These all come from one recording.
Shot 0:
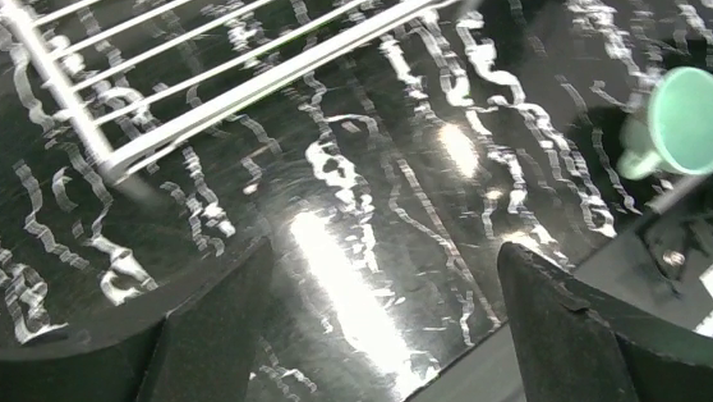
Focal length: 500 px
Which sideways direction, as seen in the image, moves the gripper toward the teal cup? Right
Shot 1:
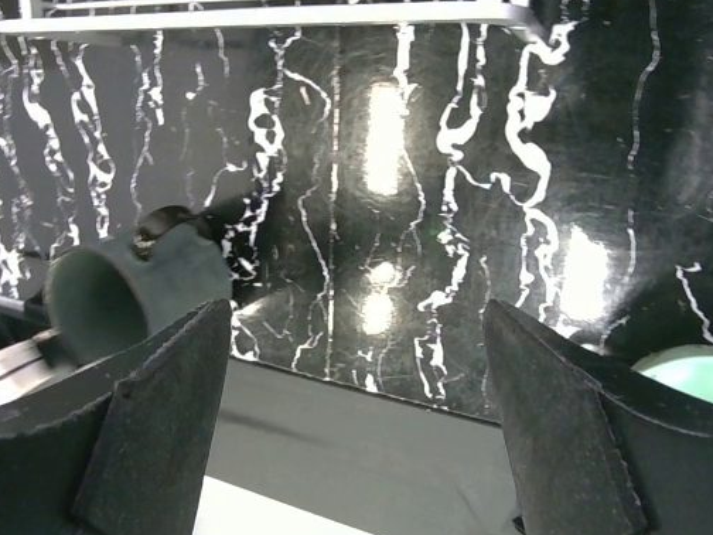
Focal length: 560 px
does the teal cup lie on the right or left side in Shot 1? Left
